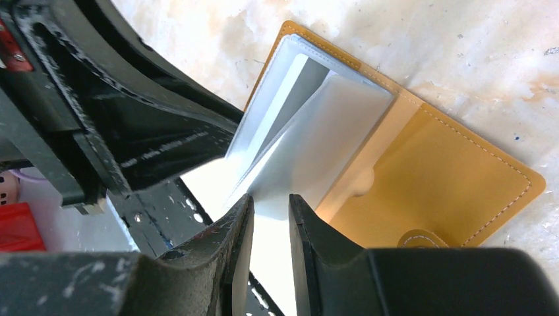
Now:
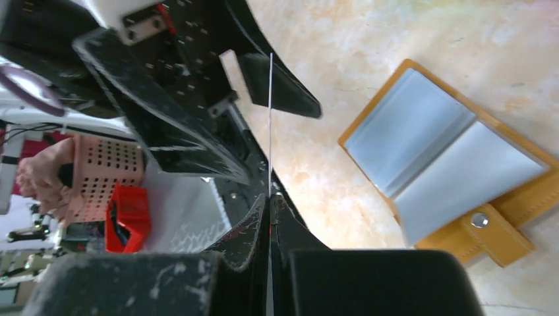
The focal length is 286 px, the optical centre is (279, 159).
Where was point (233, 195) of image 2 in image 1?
[137, 218]
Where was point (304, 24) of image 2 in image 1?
out of view
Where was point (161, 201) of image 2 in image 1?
[51, 219]
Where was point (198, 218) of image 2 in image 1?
[101, 243]
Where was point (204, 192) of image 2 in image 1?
[99, 209]
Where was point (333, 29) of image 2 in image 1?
out of view
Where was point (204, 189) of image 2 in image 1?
[98, 205]
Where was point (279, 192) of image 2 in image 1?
[195, 213]
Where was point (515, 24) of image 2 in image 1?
out of view
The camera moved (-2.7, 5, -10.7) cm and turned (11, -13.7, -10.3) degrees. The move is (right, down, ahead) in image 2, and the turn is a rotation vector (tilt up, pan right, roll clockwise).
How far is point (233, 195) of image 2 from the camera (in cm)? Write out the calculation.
Same point in image 1: (137, 218)
Lens distortion: small
With the camera's turn undone = (137, 218) rotated by (-11, 13.7, 10.3) degrees = (197, 250)
Disparity in y = 250 - 195 = 55 px
Pixels from centre = 250 - 159 = 91 px
Depth = (focal length * move down - pixels from centre * move ahead) / disparity = (286 * 5 - 91 * (-10.7)) / 55 = (1430 - (-973.7)) / 55 = 2403.7 / 55 = 43.7 cm
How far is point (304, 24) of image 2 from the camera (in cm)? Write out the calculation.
Same point in image 1: out of view, so can't triangulate
Depth by eye ≈ 39.1 cm
